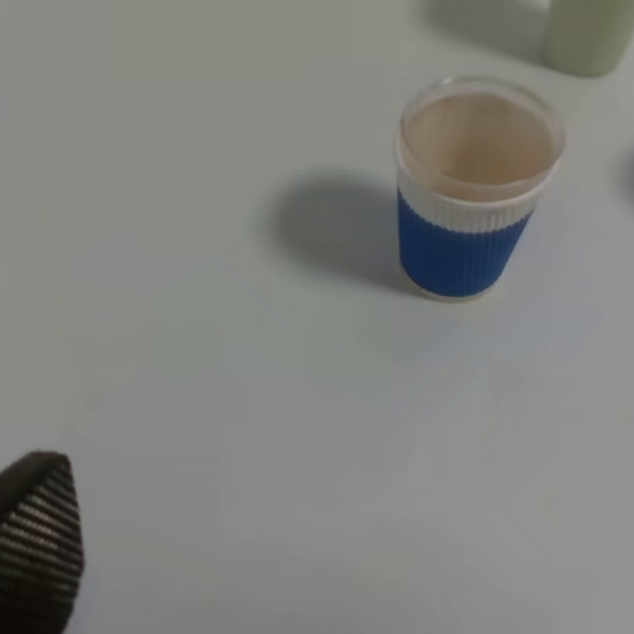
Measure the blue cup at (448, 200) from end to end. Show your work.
True span ≈ 7.1 cm
Endpoints: (409, 280), (507, 84)
Span in the image = √((507 - 409)² + (280 - 84)²) = 219 px
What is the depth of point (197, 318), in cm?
26.3
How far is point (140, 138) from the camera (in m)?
0.31
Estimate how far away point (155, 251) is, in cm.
27.8
